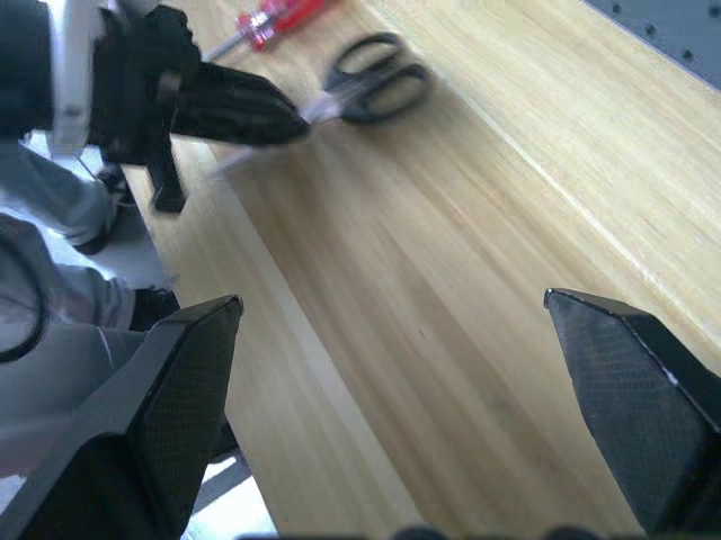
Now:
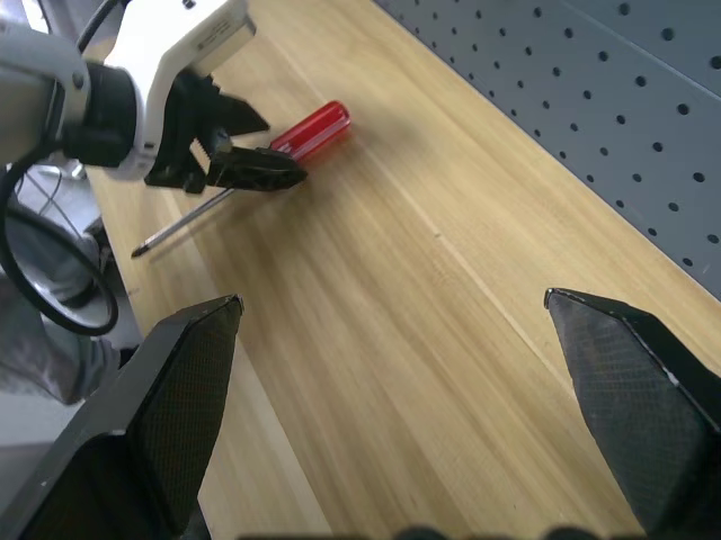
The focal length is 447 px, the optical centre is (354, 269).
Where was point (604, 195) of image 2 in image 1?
[628, 26]
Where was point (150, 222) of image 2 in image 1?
hidden
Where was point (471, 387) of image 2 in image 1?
[477, 226]
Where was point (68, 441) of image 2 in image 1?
on the gripper
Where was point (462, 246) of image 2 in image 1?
[467, 90]
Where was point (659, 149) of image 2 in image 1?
out of view
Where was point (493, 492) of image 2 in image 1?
[502, 326]
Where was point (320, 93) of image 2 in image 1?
out of view
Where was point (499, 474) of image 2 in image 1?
[508, 308]
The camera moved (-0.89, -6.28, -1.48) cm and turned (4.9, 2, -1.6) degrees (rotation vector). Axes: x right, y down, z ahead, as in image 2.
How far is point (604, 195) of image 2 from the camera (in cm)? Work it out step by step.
Match in image 1: (628, 26)
Lens distortion: small
With the camera's turn undone = (628, 26) rotated by (-4.9, -2, 1.6) degrees = (602, 85)
Parallax in y = 85 − 195 = -110 px
Pixels from centre = 85 − 269 = -184 px
Depth = (focal length × move down − pixels from centre × move ahead) / parallax = (447 × (-6.28) − (-184) × (-1.48)) / (-110) = (-2807.16 − 272.32) / (-110) = -3079.48 / (-110) = 28.0 cm
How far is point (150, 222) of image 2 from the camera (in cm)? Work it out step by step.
Match in image 1: hidden, so can't triangulate
Depth by eye ≈ 31.9 cm
